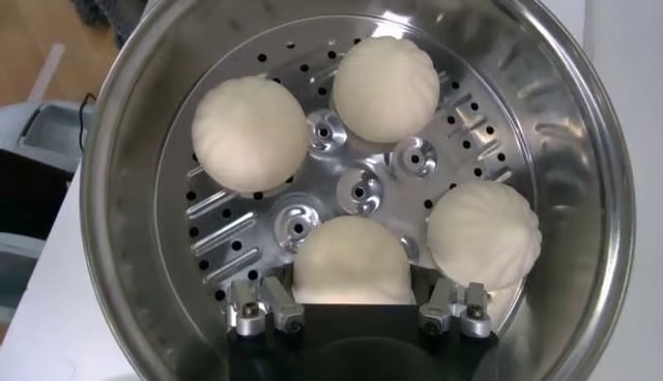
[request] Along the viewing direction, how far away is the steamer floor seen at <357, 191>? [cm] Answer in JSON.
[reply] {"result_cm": 25.1}
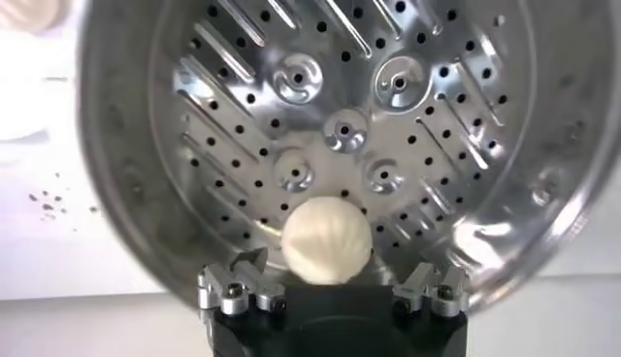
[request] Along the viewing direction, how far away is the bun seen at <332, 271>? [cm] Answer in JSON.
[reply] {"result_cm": 23.7}
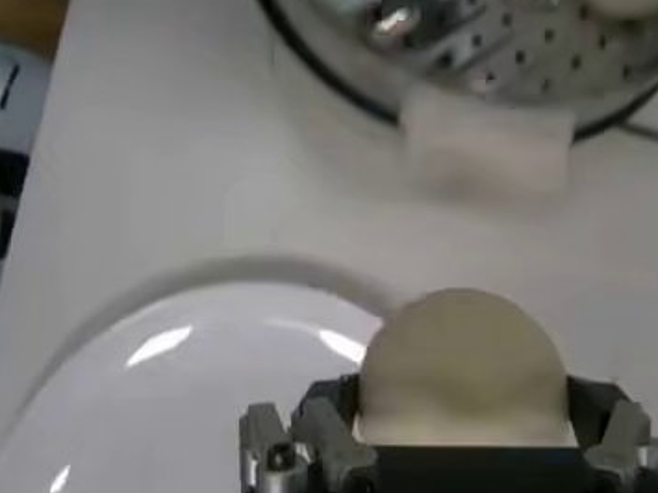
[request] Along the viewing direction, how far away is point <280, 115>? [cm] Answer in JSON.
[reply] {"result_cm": 49.5}
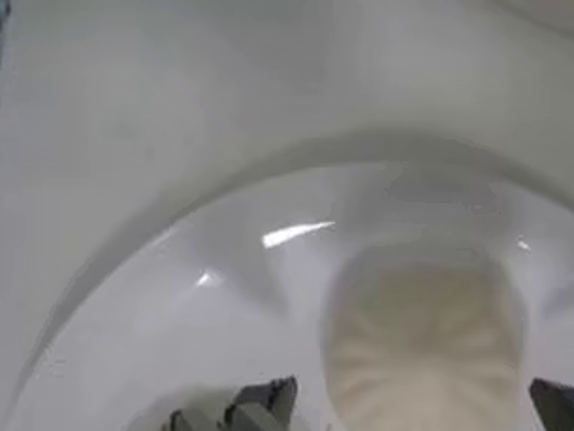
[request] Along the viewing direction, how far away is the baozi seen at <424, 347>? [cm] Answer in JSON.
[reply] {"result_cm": 24.5}
